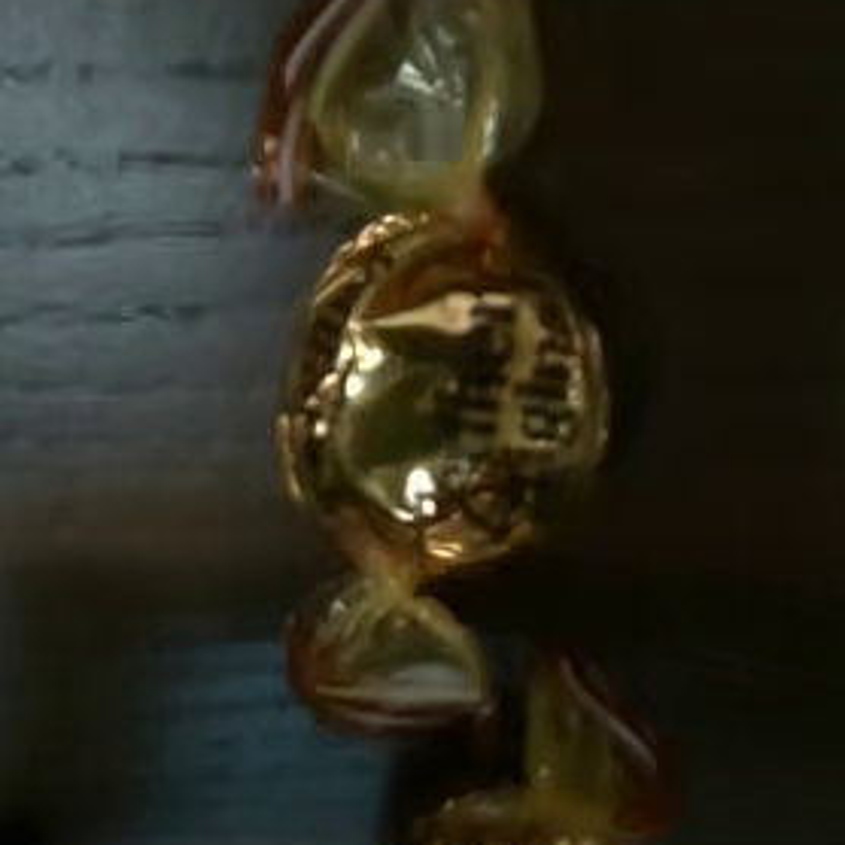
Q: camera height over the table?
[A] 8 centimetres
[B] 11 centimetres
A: A
